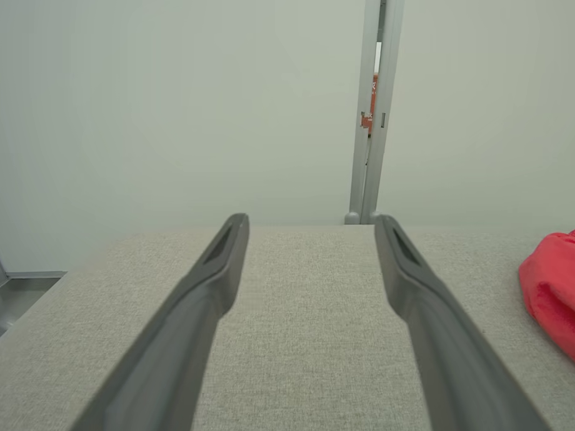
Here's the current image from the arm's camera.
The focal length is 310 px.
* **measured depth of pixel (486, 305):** 30.7cm
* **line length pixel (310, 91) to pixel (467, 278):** 50.6cm
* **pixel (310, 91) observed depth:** 67.4cm
